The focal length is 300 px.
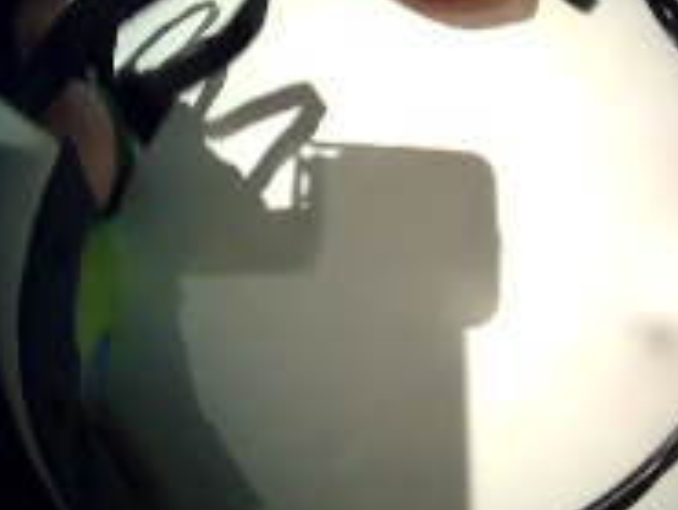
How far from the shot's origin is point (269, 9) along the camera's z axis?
0.054 meters

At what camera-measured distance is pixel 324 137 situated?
5.3cm

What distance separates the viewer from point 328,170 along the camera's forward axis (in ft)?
0.172

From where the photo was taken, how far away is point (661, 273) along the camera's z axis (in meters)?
0.048

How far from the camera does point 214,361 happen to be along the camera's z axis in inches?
2.14

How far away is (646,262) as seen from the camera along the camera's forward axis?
4.8 centimetres

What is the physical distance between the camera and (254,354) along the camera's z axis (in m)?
0.053
